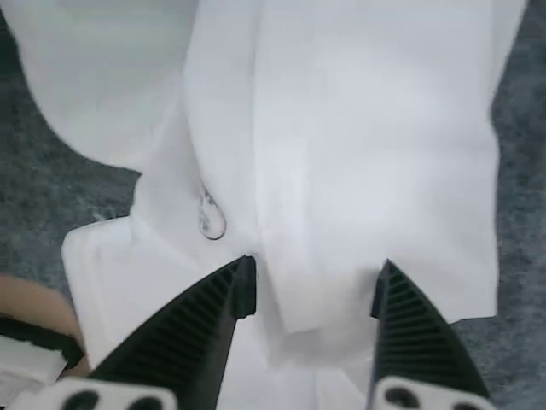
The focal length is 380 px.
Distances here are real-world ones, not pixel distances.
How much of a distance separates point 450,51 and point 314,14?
0.140ft

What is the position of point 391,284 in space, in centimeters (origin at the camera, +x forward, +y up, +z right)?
(11.3, -2.3, 3.2)

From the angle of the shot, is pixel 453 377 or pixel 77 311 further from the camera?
pixel 77 311

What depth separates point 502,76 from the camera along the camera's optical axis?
0.403 feet

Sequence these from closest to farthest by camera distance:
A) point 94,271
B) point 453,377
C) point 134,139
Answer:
point 453,377 → point 134,139 → point 94,271

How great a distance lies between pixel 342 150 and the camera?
128 millimetres

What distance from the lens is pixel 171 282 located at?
0.172 meters

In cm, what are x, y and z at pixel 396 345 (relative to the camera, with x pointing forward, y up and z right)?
(8.9, -3.2, 2.7)

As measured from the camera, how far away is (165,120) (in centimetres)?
13.5

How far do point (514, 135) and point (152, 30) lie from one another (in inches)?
4.90

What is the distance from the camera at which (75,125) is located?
13.8 centimetres

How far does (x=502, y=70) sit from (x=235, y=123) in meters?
0.086

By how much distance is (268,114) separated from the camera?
0.124 meters

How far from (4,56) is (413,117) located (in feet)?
0.452

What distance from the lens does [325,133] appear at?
126 mm

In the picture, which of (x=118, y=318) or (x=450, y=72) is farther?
(x=118, y=318)

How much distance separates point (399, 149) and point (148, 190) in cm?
9.4

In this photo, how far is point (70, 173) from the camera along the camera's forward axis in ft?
0.489

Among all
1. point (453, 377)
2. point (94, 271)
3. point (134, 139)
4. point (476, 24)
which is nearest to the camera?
point (453, 377)

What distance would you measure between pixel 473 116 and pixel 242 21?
7.8 centimetres

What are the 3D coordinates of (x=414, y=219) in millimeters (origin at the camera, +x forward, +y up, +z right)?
(135, -5, 47)

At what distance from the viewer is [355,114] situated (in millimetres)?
124
